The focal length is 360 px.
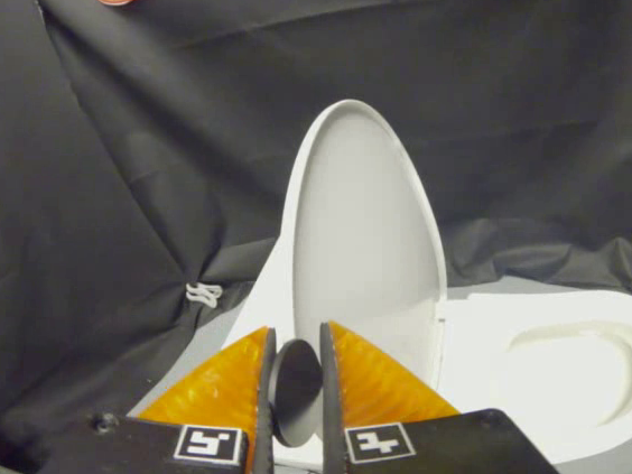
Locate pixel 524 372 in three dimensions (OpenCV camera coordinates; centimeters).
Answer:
(29.2, 23.2, 41.2)

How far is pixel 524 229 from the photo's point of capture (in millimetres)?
960

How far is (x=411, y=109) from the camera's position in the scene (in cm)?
76.1

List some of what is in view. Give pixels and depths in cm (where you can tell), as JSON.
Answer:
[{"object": "toilet seat", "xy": [472, 341], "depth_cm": 47.7}, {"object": "bowl", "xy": [589, 373]}, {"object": "toilet lid", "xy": [365, 226]}]

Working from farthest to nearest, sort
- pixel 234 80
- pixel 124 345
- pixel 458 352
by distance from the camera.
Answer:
pixel 124 345
pixel 234 80
pixel 458 352

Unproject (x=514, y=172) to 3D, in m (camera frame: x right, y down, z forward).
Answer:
(0.519, -0.174, 0.822)

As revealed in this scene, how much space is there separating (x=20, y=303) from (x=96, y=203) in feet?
1.374

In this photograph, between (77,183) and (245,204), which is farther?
(245,204)

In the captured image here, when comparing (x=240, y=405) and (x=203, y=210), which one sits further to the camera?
(x=203, y=210)

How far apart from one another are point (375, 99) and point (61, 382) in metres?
1.347

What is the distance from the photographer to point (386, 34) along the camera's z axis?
0.630m

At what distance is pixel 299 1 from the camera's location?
1.981 feet

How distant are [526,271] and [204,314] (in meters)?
1.173

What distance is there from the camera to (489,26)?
554mm

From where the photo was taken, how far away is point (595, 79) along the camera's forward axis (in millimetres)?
558

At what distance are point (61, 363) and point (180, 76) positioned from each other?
3.495 ft

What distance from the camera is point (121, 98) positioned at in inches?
32.89

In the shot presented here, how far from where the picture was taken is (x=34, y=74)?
610 mm
